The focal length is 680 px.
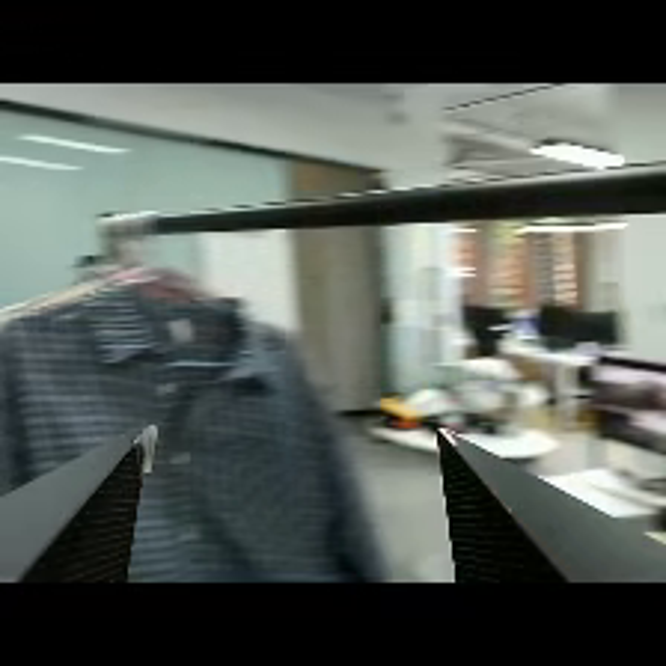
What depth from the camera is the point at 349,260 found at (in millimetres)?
4300

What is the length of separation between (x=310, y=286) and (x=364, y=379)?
26.25 inches

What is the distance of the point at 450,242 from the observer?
4.120 meters

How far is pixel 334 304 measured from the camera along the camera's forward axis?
4248 millimetres

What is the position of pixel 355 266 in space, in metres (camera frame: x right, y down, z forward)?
(0.418, -0.657, 4.310)

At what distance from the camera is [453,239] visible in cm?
412.4

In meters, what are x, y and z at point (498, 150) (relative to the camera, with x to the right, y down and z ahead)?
(1.409, -1.486, 4.610)

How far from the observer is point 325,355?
4.213 m

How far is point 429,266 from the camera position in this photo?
13.437ft

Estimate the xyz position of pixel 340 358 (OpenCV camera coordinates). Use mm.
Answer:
(318, -73, 4241)

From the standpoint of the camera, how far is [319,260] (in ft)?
13.870

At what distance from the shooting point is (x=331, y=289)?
13.934ft

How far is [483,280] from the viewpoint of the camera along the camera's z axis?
4.128m
